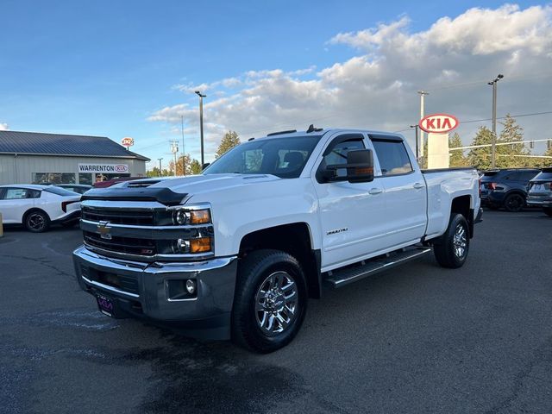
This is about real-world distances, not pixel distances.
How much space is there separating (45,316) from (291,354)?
3.03 meters

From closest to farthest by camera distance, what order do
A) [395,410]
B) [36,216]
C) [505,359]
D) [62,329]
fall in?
[395,410], [505,359], [62,329], [36,216]

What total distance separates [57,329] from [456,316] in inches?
169

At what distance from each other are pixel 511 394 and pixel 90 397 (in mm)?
3019

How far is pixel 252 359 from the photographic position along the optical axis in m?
3.64

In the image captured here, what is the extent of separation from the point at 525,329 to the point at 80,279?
4398 mm

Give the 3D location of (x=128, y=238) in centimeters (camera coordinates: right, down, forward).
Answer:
(-124, 26, 351)

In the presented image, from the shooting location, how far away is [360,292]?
18.1 ft

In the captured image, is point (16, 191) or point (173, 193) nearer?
point (173, 193)

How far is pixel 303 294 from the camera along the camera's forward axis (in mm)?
4020

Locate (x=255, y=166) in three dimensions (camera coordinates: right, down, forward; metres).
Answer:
(-0.23, -0.45, 4.70)

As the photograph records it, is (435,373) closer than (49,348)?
Yes

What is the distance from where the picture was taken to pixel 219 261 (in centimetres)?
325

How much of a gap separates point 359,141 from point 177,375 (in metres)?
3.25

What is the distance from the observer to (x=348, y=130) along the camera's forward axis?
194 inches

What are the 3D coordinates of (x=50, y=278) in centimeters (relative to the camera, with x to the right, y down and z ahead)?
(-361, 114, 672)

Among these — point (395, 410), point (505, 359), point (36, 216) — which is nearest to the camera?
point (395, 410)

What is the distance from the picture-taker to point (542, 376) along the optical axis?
3.20 meters

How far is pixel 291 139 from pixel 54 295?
3849 mm

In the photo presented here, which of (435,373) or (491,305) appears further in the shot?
(491,305)

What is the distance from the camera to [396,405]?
2.86 m

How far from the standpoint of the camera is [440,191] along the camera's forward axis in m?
6.12

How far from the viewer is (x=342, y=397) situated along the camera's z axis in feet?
9.81
